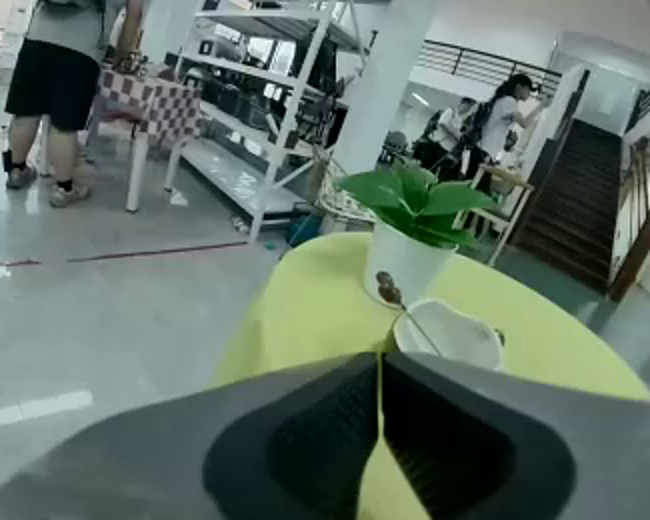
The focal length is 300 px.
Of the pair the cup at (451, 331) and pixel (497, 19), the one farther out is pixel (497, 19).
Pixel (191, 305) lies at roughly 4 feet from the camera.
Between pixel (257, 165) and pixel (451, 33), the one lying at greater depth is pixel (451, 33).
